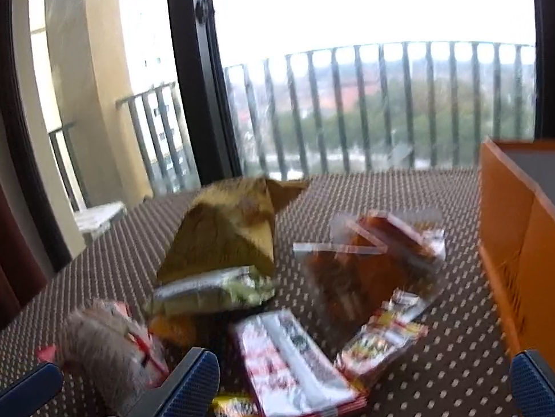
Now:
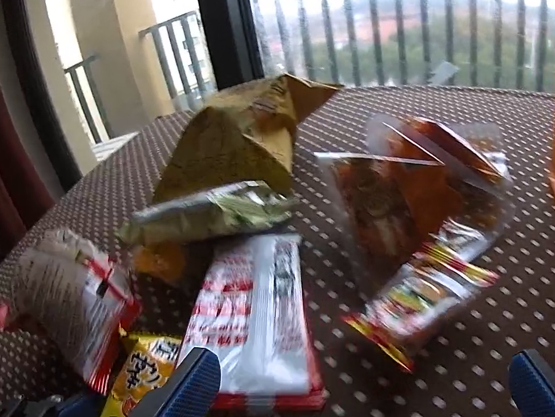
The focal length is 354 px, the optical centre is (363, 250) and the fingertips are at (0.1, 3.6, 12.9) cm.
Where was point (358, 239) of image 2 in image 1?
[328, 310]
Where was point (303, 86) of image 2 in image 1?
[278, 186]
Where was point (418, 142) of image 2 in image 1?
[370, 233]
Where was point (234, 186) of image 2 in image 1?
[233, 273]
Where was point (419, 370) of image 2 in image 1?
[374, 397]
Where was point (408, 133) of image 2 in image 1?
[363, 226]
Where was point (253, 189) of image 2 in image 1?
[247, 274]
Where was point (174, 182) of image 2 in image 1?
[176, 266]
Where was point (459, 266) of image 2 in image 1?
[402, 324]
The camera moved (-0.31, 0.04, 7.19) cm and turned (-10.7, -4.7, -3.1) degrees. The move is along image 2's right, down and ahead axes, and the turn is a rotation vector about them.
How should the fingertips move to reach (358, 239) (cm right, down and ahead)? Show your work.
Match in image 1: (328, 310)
Lens distortion: small
With the camera's turn undone = (328, 310) rotated by (10.7, 4.7, 3.1) degrees = (356, 242)
Parallax in y = 242 − 239 = 3 px, too small to triangulate
Depth by eye ≈ 19.2 cm
Right of the camera = (x − centre x) × depth ÷ focal length = (358 − 363) × 19.2 ÷ 354 = -0.3 cm
Down from the camera = (y − centre y) × depth ÷ focal length = (239 − 250) × 19.2 ÷ 354 = -0.6 cm
From the fingertips = (right, down, depth) − fingertips = (-0.3, -0.6, 19.2) − (0.1, 3.6, 12.9) = (-0.4, -4.2, 6.3) cm
Between the fingers? no
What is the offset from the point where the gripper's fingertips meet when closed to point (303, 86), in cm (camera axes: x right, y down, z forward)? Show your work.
Match in image 1: (278, 186)
Lens distortion: too large to triangulate
Depth by eye ≈ 29.2 cm
Right of the camera ≈ -5.4 cm
Down from the camera ≈ -14.8 cm
From the fingertips = (right, down, depth) − fingertips = (-5.4, -14.8, 29.2) − (0.1, 3.6, 12.9) = (-5.5, -18.4, 16.3) cm
Between the fingers? no
